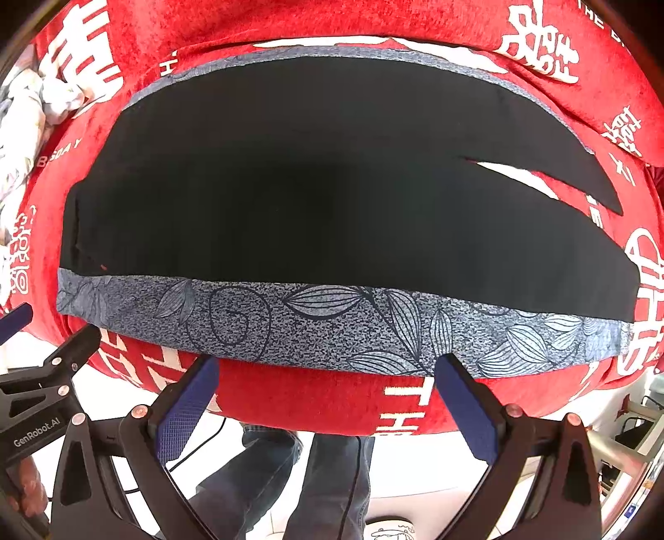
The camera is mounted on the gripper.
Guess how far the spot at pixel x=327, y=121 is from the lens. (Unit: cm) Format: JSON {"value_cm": 17.8}
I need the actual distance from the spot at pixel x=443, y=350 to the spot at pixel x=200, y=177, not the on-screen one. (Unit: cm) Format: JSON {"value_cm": 23.0}
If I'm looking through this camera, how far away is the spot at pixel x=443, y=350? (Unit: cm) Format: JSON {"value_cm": 16.7}
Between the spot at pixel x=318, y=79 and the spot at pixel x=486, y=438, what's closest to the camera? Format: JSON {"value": "spot at pixel x=486, y=438"}
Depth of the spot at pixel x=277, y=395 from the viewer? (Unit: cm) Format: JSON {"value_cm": 18.0}
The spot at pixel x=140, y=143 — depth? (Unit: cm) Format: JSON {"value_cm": 19.4}
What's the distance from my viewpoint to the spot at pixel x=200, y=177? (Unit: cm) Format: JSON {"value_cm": 17.7}
